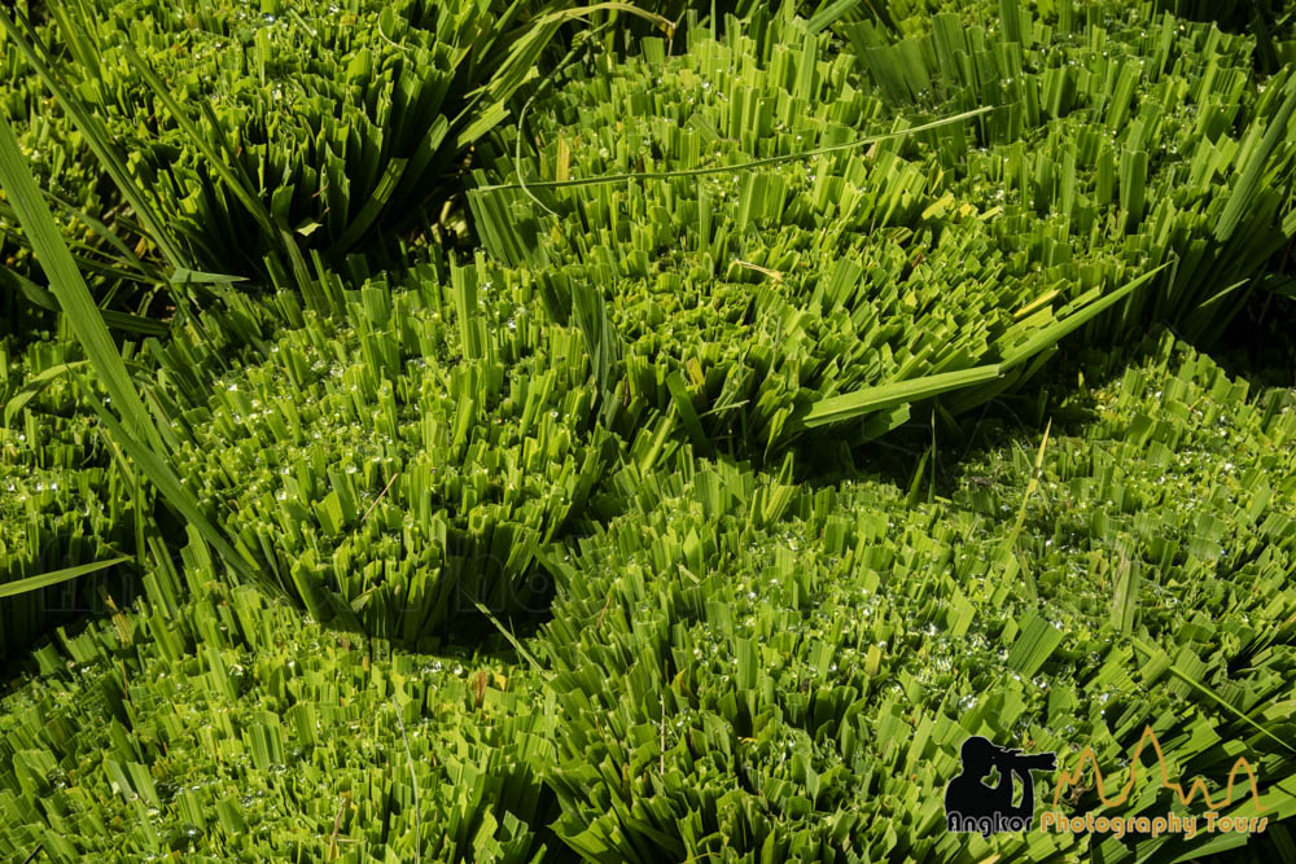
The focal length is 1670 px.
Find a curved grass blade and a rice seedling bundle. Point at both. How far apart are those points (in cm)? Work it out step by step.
Curved grass blade: pixel (732, 169), depth ≈ 45.5 cm
Rice seedling bundle: pixel (399, 447), depth ≈ 46.2 cm
Gap in the image plane ≈ 11.9 cm
Depth gap = 46.2 − 45.5 = 0.7 cm
Distance = √(gap in the image plane² + depth gap²) = √(11.9² + 0.7²) = 11.9 cm
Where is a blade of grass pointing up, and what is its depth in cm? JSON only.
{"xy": [226, 172], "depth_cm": 47.6}
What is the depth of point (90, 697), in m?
0.456
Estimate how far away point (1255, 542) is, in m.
0.457
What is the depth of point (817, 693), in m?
0.418
